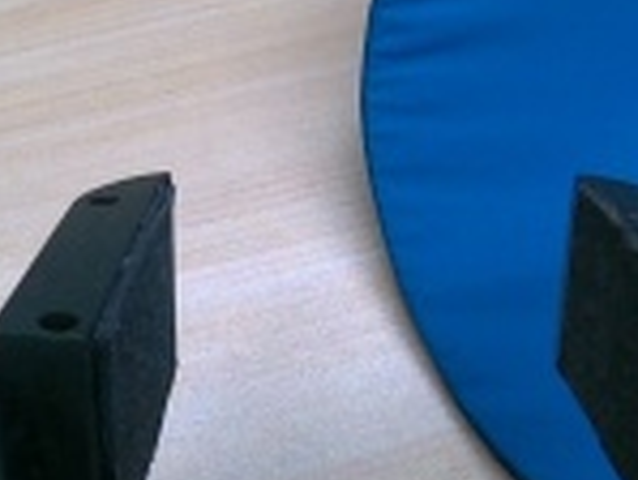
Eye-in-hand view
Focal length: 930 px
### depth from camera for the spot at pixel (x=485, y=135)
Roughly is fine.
around 6 inches

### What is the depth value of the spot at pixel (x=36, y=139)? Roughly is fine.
around 7 inches

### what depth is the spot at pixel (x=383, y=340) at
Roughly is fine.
around 6 inches

